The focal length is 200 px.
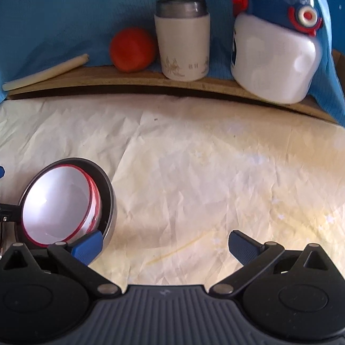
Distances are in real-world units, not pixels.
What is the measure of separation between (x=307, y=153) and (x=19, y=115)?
58.3cm

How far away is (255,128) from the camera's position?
0.837ft

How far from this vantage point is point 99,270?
0.599ft

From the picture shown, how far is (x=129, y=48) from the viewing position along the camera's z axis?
8.93 inches

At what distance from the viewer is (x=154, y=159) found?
0.257 metres

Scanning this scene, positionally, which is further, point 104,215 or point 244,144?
point 244,144

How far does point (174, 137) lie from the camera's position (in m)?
0.275

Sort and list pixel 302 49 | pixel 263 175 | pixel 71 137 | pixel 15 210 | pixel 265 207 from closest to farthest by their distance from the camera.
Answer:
pixel 302 49 → pixel 15 210 → pixel 265 207 → pixel 263 175 → pixel 71 137

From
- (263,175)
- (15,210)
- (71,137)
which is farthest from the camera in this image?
(71,137)

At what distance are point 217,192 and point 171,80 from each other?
162mm

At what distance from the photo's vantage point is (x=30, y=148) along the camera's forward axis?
0.289 m

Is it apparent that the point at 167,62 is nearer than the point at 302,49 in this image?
No

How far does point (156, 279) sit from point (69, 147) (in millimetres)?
234

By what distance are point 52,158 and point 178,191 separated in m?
0.210

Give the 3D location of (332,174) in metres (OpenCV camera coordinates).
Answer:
(0.232, -0.001, 0.212)

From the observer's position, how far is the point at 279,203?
21.2 centimetres

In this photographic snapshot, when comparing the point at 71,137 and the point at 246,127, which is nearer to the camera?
the point at 246,127

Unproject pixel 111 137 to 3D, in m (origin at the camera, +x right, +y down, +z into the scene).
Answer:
(-0.092, -0.055, 0.284)

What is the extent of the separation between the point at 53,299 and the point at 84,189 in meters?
0.141

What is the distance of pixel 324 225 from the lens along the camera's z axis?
0.189 metres

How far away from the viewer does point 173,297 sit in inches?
1.95

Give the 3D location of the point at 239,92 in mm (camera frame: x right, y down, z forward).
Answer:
(90, -107, 236)

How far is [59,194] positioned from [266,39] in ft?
0.884
